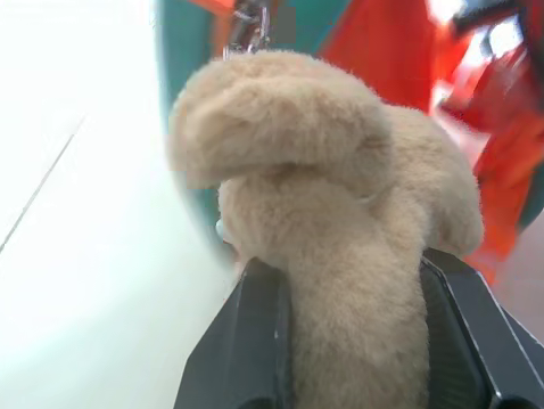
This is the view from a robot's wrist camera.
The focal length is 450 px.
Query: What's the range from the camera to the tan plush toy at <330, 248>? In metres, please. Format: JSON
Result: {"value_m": 0.077}
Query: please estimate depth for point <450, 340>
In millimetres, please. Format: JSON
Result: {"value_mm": 64}
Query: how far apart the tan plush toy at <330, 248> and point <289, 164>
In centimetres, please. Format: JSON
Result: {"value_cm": 1.6}
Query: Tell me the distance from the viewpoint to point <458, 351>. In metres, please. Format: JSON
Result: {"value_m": 0.062}
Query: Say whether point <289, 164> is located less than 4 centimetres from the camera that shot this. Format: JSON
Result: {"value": false}
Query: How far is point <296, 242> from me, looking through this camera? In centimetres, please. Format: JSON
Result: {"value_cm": 7.8}
